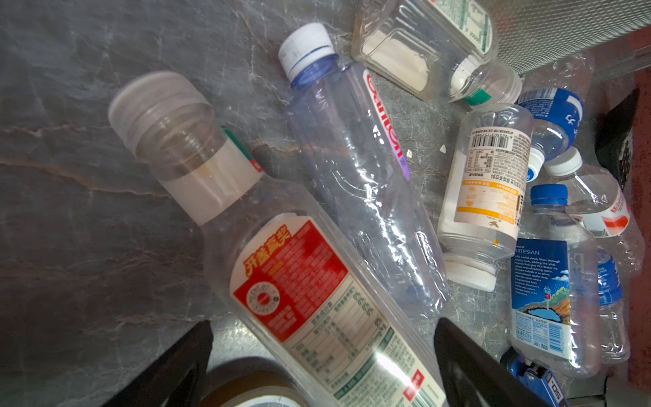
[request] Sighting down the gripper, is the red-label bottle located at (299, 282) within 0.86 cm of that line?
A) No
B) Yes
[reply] A)
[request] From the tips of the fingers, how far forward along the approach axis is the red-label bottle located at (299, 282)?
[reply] 0.4 in
